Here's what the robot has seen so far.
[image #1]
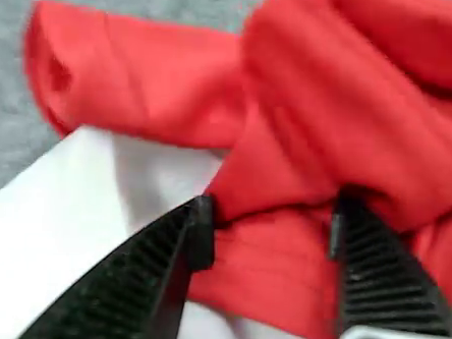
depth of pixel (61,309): 9.0 centimeters
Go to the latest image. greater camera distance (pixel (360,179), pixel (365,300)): Pixel (360,179)
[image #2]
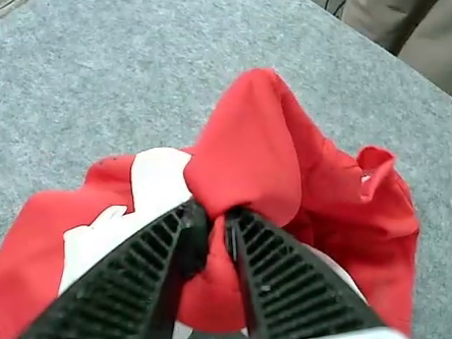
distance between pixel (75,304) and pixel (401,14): 78.1 centimeters
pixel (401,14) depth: 74.7 centimeters
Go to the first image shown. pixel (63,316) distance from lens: 8.8 centimeters
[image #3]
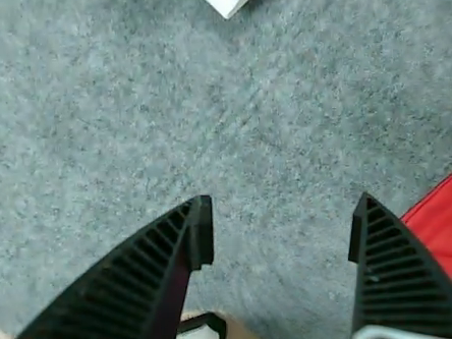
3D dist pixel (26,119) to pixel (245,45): 11.6 centimeters
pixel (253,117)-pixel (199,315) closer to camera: Pixel (253,117)
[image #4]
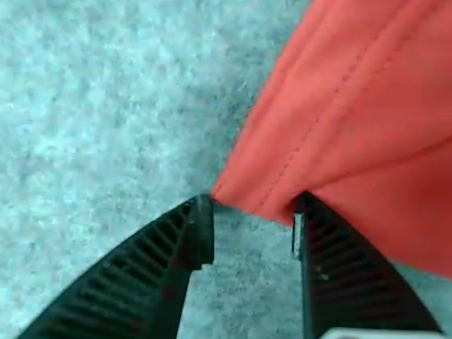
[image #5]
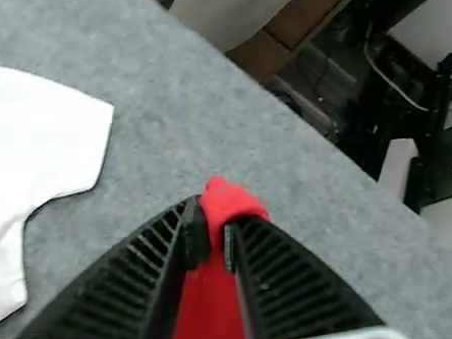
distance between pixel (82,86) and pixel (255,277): 35.5 centimeters
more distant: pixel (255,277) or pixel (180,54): Pixel (180,54)
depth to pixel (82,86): 41.6 centimeters
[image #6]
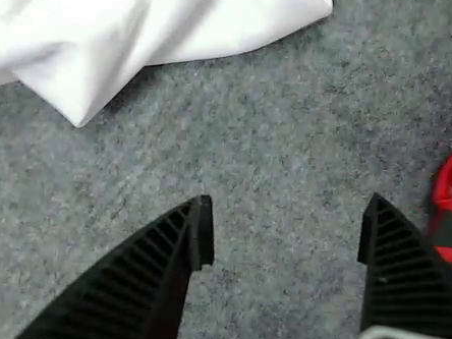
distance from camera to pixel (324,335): 27.2 centimeters
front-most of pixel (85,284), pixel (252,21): Pixel (85,284)
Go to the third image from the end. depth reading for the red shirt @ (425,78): 11.6 centimeters
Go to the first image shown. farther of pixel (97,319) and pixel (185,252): Pixel (185,252)
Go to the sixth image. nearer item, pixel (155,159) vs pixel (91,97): Pixel (91,97)
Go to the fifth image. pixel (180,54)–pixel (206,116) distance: 7.4 centimeters
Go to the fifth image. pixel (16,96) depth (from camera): 37.9 centimeters
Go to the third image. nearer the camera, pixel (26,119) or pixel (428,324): Pixel (428,324)
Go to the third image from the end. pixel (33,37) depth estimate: 11.4 centimeters
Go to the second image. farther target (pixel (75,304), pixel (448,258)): Pixel (448,258)
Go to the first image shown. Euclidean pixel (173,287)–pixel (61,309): 2.4 centimeters
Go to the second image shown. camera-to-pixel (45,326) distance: 8.6 centimeters
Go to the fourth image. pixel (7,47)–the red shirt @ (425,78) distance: 10.5 centimeters
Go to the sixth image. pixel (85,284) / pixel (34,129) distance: 15.6 centimeters
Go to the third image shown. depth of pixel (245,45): 21.7 centimeters
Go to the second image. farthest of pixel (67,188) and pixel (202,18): Pixel (202,18)
